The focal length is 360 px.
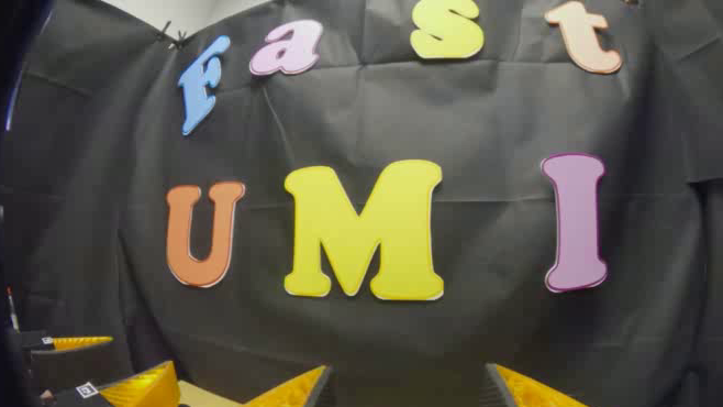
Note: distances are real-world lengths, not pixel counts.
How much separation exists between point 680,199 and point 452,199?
594 millimetres

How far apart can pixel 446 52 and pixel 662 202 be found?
68.4cm

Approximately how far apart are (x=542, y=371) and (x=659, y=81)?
941mm

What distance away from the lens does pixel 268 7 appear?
1085 millimetres

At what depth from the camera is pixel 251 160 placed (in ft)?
3.158

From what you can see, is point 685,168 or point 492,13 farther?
point 492,13

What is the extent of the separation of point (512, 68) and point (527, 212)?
1.379 feet

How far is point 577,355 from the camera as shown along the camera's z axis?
2.002ft

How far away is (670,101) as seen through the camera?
0.694 m

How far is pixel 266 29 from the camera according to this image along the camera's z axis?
1.068 meters

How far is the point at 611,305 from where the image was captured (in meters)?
0.619

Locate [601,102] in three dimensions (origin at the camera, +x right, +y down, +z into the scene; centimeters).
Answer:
(56.7, -30.6, 71.2)

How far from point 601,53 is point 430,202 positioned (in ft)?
2.255

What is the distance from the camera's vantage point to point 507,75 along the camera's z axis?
791mm

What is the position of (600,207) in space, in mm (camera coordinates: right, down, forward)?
(516, -9, 665)

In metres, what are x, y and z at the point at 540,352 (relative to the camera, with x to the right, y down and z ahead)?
(0.374, 0.346, 0.630)

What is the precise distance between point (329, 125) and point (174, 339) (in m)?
0.847

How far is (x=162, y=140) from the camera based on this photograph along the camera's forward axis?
1117 millimetres

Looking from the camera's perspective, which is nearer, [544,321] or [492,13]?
[544,321]

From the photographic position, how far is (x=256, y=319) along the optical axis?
33.26 inches

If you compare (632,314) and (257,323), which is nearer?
(632,314)
